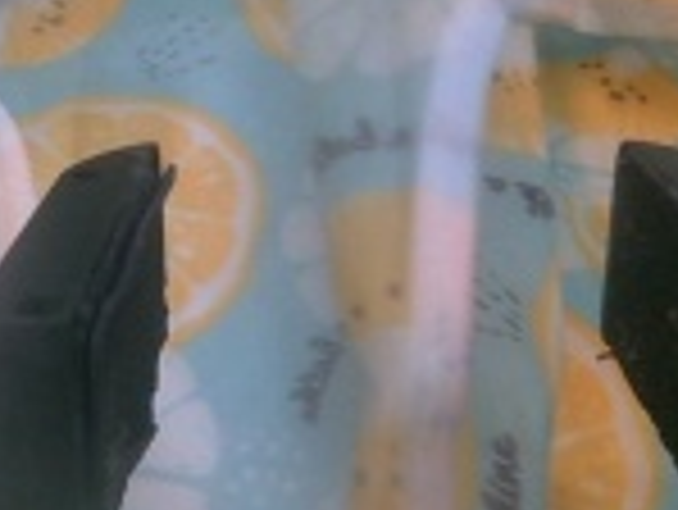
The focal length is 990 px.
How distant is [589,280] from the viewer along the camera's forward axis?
15.5cm

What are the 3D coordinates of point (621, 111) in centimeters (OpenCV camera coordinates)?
(4.9, -2.5, 17.2)

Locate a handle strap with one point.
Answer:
(452, 211)

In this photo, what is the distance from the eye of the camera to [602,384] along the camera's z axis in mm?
146

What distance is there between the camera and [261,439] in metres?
0.154

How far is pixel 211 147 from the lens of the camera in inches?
6.88

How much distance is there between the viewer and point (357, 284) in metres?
0.156

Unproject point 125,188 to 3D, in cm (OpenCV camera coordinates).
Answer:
(-2.0, -0.6, 9.3)

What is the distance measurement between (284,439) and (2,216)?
0.217 feet

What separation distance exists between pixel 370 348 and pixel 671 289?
0.067 metres

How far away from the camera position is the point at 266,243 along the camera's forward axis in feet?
0.547

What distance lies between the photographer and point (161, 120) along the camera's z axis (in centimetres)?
17.9

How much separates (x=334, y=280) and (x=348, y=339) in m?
0.010

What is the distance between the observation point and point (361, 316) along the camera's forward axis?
0.154 m
